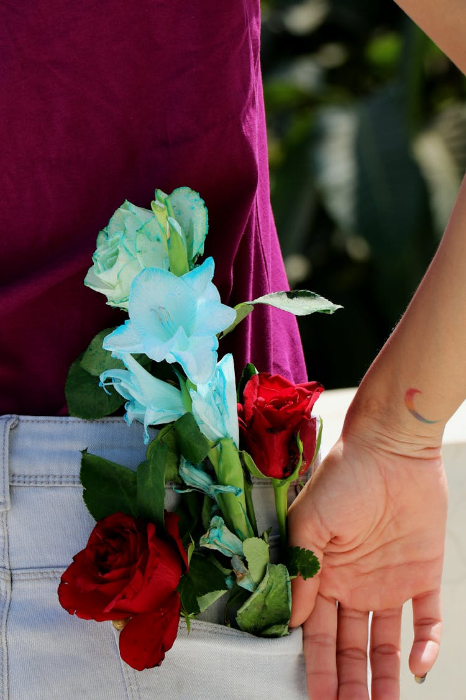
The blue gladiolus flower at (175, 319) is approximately 6.7 centimetres in width.
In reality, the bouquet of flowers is 13.5 centimetres wide.
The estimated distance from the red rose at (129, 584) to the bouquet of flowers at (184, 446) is 8.7 centimetres.
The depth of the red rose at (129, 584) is 61.9 centimetres.
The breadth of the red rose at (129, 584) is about 7.2 centimetres.
